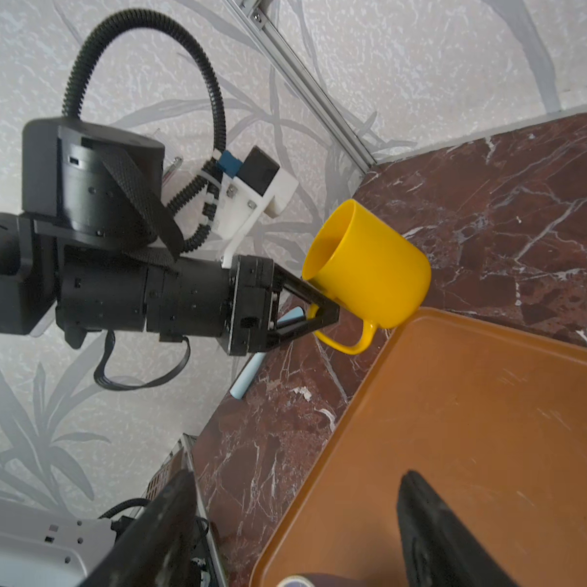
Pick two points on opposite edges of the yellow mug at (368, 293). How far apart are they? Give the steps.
True size ≈ 10.9 cm
Edges: (309, 248), (404, 321)
Size in the image = √((404 - 309)² + (321 - 248)²) = 120 px
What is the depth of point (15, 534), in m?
0.315
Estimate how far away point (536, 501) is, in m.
0.246
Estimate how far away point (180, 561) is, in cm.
8.2
